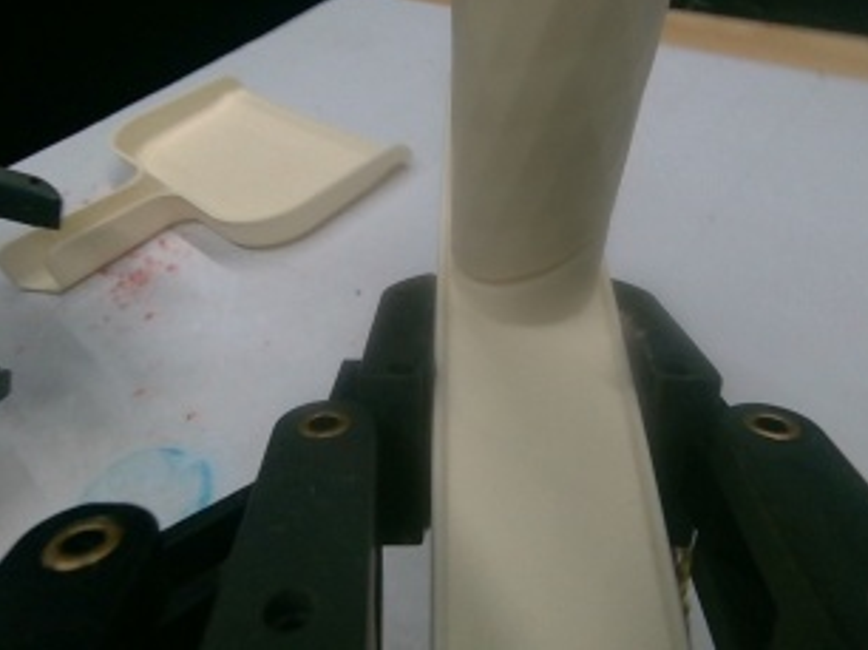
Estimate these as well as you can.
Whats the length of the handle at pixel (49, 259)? 0.084 m
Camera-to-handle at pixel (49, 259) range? 0.290 m
